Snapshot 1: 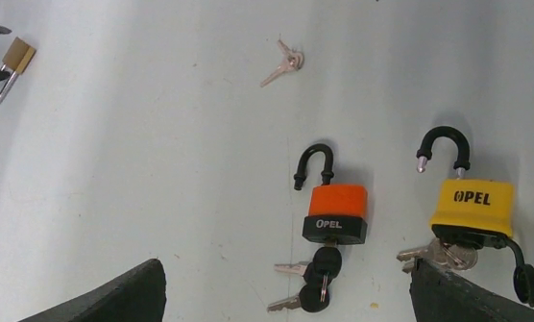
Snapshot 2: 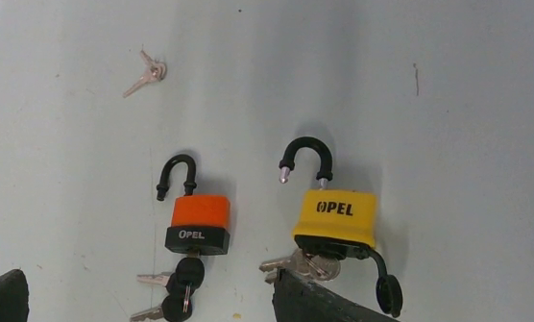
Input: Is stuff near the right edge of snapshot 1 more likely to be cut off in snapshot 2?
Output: no
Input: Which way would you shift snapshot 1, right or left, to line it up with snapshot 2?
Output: left
